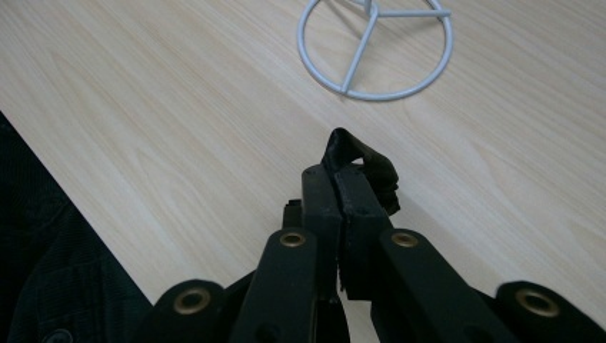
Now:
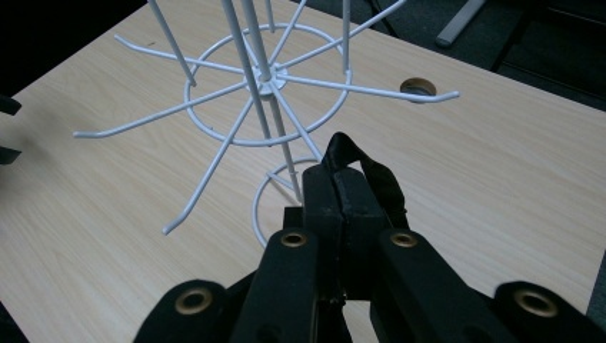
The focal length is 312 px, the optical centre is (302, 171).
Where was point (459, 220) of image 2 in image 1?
[566, 70]
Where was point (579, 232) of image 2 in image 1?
out of view
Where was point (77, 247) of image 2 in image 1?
[79, 50]
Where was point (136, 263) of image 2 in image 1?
[150, 74]
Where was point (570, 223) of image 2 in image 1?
out of view
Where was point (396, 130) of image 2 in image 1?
out of view
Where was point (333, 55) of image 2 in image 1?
out of view
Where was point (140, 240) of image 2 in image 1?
[156, 50]
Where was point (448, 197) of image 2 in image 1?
[555, 42]
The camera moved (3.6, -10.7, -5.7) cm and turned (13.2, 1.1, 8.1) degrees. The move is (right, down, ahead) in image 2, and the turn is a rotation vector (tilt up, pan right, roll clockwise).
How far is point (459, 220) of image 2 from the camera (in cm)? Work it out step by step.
Match in image 1: (566, 70)
Lens distortion: small
Without the rotation = (566, 70) rotated by (-13.2, -1.1, -8.1) degrees = (531, 113)
Shift in y = 113 - 220 = -107 px
Pixels from centre = 113 - 171 = -58 px
Depth = (focal length × move down - pixels from centre × move ahead) / shift = (312 × (-10.7) - (-58) × (-5.7)) / (-107) = (-3338.4 - 330.6) / (-107) = -3669 / (-107) = 34.3 cm
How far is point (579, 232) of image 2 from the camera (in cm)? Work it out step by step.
Match in image 1: out of view, so can't triangulate
Depth by eye ≈ 31.9 cm
